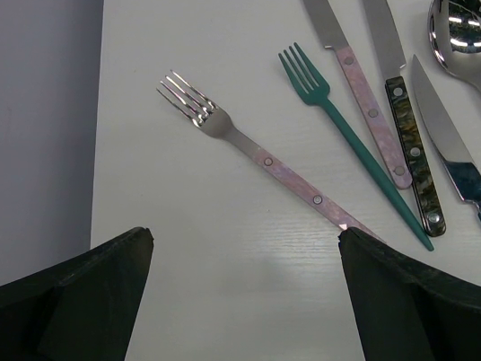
Q: Left/right offset of the pink-handled spoon at [470, 37] with respect to the end effector?
A: 14.8 centimetres to the right
Q: Measure the gap from the fingertips to the pink-handled fork at [264, 162].
A: 12.1 centimetres
Q: Depth reading at the teal fork at [345, 136]?
A: 25.3 centimetres
Q: Which way to the teal fork at [345, 136] from the tool tip, left or right?
A: Right
